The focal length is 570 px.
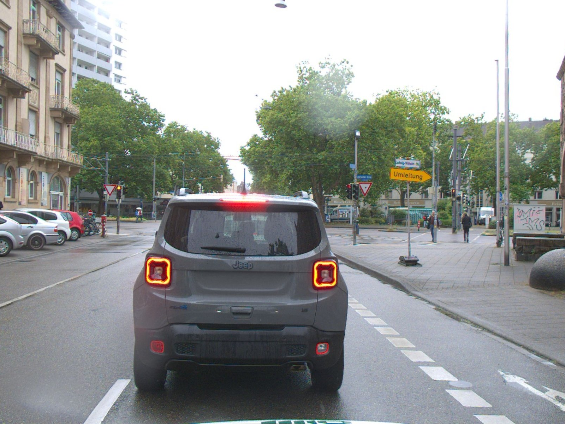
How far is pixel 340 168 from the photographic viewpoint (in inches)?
3050

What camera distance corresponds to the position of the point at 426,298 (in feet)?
36.2

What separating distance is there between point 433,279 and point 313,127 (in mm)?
59128

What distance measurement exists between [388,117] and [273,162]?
15.8m

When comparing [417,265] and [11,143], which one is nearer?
[417,265]

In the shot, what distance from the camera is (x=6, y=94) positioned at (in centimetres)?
3321

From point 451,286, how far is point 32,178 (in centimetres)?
3325

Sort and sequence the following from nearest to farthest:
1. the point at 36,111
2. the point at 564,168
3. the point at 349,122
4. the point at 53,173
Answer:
the point at 564,168 → the point at 36,111 → the point at 53,173 → the point at 349,122

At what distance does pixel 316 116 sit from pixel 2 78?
152ft

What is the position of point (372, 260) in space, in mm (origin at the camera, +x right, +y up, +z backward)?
(2843, -1476, -18123)

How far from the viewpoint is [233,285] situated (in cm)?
437

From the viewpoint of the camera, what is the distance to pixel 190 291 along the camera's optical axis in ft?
14.4

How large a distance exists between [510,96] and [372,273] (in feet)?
19.8

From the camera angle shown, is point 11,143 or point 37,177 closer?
point 11,143

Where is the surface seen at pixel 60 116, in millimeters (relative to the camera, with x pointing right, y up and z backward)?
(-15995, 6520, -40827)

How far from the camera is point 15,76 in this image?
32278 mm

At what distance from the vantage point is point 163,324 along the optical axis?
4.34 metres

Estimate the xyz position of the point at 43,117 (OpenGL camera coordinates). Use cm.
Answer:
(-1657, 625, -3938)

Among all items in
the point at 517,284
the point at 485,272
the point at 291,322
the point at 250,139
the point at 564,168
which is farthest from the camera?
the point at 250,139

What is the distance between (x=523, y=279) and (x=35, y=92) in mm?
34507

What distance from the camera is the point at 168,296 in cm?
438

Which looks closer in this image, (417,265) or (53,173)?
(417,265)

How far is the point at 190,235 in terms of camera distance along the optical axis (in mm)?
4457
